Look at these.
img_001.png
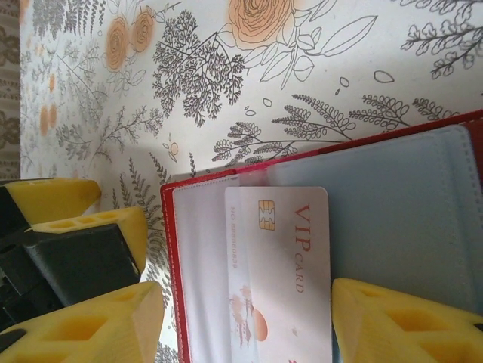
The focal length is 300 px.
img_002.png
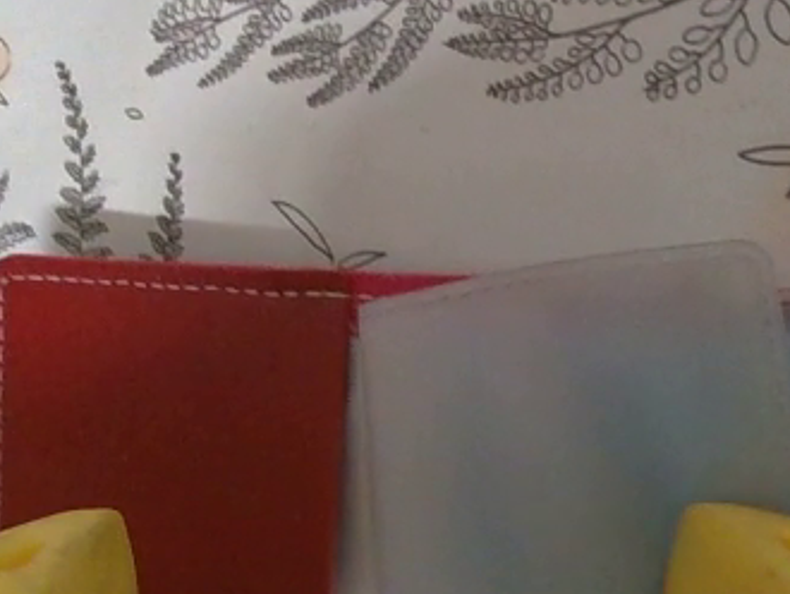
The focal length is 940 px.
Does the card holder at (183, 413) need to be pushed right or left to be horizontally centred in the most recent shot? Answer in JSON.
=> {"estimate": "right"}
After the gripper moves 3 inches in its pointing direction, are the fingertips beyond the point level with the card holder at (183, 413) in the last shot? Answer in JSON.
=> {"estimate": true}
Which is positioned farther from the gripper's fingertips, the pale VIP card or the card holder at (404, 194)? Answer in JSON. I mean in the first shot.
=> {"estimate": "card holder"}
